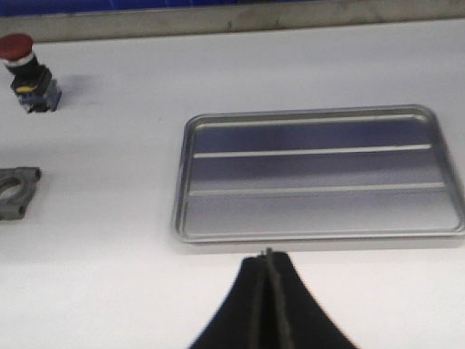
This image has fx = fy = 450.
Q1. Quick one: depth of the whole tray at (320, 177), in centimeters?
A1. 38.1 centimeters

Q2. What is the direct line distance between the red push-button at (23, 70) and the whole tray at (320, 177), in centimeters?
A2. 29.6 centimeters

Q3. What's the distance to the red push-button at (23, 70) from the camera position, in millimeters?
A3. 426 millimeters

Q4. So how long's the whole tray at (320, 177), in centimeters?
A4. 23.4 centimeters

